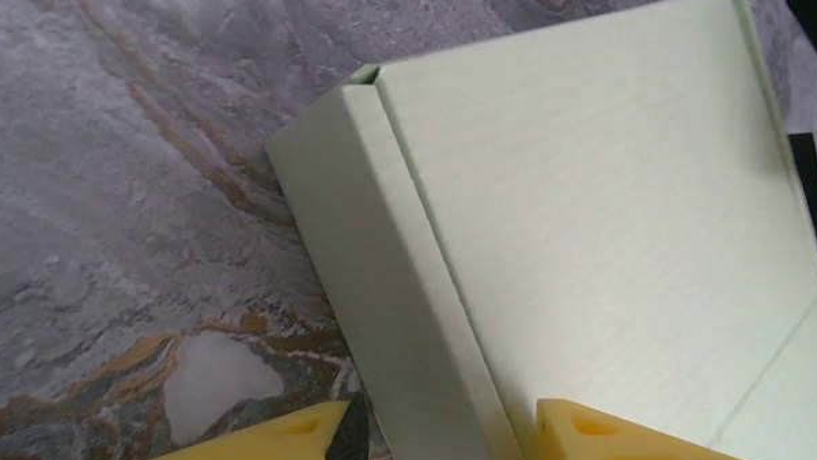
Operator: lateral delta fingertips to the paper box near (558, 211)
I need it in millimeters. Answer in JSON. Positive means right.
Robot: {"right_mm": 23}
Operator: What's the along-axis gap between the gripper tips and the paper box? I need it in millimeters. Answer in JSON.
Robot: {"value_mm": 30}
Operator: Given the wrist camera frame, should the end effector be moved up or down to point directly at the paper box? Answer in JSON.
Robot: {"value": "up"}
